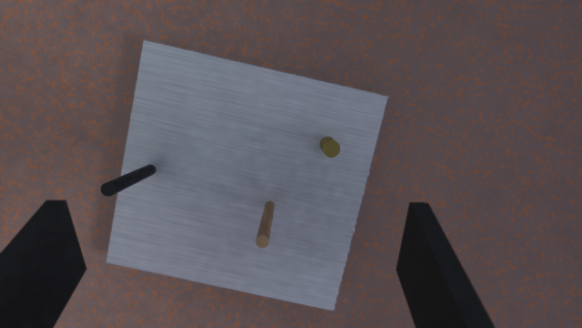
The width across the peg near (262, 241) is 0.4 cm.
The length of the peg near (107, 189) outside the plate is 4.4 cm.
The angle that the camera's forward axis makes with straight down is 8 degrees.
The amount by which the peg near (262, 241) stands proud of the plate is 5.0 cm.
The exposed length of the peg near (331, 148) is 1.9 cm.
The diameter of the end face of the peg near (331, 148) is 0.7 cm.
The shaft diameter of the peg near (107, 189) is 0.5 cm.
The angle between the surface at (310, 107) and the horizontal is 0 degrees.
